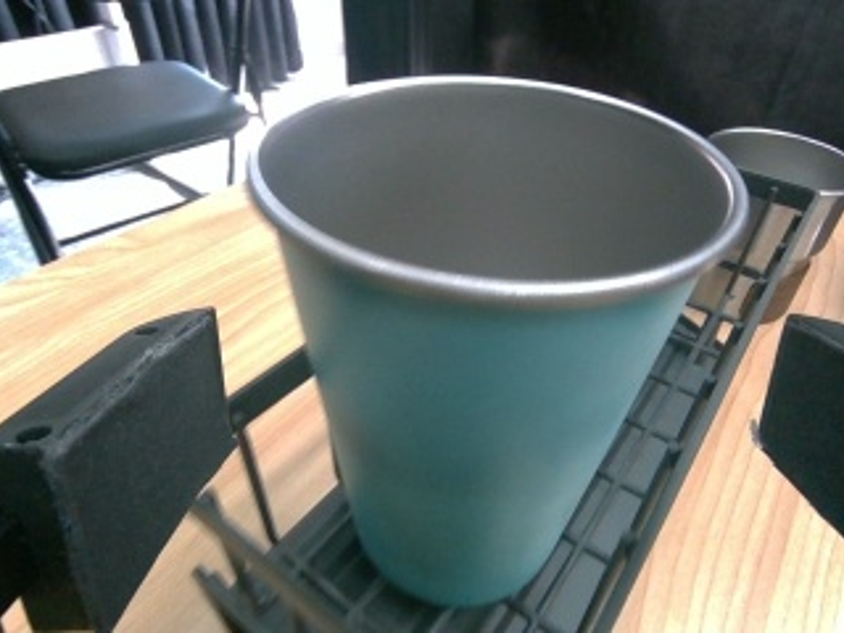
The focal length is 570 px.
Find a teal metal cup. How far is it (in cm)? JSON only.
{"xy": [505, 214], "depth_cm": 14.7}
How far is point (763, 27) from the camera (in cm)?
102.6
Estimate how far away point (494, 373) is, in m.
0.080
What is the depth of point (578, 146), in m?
0.133
